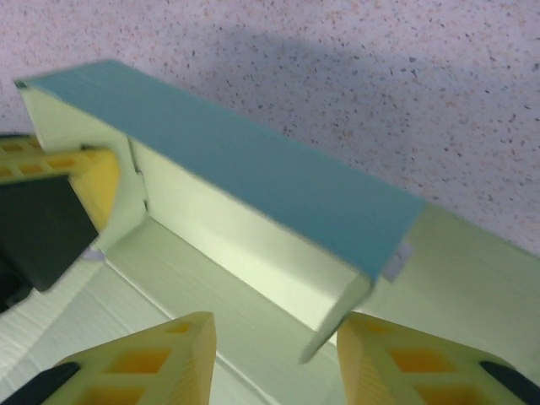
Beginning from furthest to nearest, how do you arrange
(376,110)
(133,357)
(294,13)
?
1. (294,13)
2. (376,110)
3. (133,357)

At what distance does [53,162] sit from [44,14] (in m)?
0.286

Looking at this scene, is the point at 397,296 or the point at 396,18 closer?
the point at 397,296

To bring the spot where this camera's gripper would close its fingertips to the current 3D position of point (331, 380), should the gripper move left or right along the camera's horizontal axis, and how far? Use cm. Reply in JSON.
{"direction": "right", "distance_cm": 2.8}

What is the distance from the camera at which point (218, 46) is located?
0.875 feet

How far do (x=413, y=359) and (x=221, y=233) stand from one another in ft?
0.397

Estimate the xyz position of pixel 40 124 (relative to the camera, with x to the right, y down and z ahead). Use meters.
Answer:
(-0.096, -0.034, 0.136)

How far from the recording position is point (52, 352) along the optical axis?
0.173m

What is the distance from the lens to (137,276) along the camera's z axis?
0.625 feet

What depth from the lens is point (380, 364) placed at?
6.3cm

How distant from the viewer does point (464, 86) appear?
0.211m

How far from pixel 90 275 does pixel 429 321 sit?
20.4cm

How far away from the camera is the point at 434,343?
0.071 meters

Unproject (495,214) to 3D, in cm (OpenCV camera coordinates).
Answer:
(13.5, 0.5, 19.7)

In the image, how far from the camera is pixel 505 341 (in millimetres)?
185

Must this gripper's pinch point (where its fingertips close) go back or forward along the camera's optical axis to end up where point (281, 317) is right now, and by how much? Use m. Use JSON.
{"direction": "forward", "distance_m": 0.087}

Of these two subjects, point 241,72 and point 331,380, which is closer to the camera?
point 331,380

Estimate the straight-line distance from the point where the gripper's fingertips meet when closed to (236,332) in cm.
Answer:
9.0

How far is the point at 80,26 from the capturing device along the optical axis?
1.028 feet

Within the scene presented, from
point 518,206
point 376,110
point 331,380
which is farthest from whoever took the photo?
point 376,110

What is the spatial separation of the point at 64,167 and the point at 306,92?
6.52 inches

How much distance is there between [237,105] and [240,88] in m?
0.014

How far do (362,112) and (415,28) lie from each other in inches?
2.70

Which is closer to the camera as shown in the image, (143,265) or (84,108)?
(84,108)

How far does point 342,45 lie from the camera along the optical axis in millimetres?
238

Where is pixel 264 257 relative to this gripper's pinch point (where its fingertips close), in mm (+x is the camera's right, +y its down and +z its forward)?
(-5, -9, 73)

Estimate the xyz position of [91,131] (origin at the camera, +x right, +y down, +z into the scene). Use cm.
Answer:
(-8.4, -3.5, 15.4)
